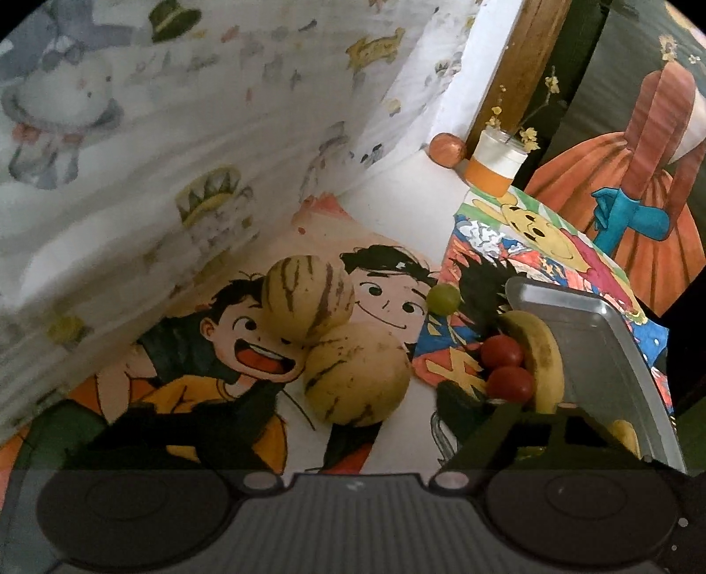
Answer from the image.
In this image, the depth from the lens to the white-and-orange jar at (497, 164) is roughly 443 millimeters.
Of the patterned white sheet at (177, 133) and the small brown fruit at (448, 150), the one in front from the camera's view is the patterned white sheet.
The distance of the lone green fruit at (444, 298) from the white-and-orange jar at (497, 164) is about 337 millimeters.
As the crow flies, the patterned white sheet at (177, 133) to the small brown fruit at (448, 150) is 501 millimeters.
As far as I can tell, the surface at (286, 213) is 206 millimeters from the camera.
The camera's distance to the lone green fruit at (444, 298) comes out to 238 millimeters.
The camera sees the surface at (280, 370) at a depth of 177 millimeters.
